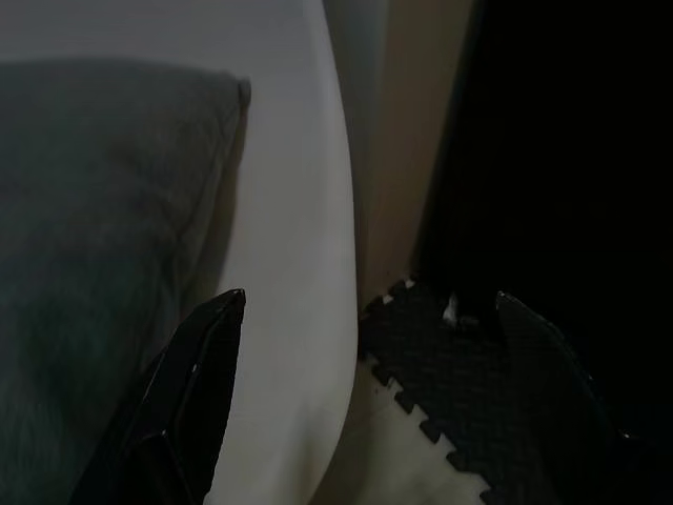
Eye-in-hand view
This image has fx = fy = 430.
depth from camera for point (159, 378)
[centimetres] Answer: 7.7
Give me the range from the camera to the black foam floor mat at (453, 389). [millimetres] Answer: 684
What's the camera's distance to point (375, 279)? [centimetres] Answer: 78.2
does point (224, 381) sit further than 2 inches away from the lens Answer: yep
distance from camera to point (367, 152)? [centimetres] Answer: 54.2
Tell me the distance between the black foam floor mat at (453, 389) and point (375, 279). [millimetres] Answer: 229
